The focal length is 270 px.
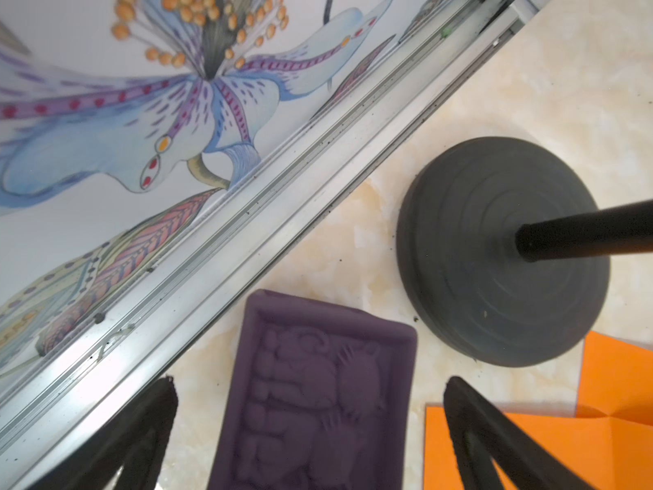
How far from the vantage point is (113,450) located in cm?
6.5

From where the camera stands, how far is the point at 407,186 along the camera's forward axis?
0.150m

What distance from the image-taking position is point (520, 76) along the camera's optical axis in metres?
0.174

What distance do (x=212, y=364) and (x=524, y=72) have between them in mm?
236

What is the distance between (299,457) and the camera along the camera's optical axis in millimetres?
76

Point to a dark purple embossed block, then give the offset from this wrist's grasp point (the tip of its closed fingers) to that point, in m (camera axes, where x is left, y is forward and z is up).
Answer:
[317,402], offset (-0.003, -0.018, 0.007)

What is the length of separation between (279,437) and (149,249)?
0.433 ft

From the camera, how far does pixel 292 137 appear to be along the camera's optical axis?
0.637ft

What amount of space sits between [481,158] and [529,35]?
0.108 metres

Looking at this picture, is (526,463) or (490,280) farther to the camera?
(490,280)

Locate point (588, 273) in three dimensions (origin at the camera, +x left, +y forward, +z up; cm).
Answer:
(-13.1, 14.6, -1.3)

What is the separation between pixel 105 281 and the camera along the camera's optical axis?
0.479 ft

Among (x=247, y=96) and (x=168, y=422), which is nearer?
(x=168, y=422)

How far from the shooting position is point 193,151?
0.122 metres

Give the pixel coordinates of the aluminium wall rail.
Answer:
(219, 275)

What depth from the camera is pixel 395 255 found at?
14.4 cm

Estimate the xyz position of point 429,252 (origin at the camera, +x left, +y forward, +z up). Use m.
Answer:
(-0.047, 0.130, -0.003)

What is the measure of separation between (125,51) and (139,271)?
0.133 metres

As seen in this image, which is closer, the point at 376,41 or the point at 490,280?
the point at 490,280
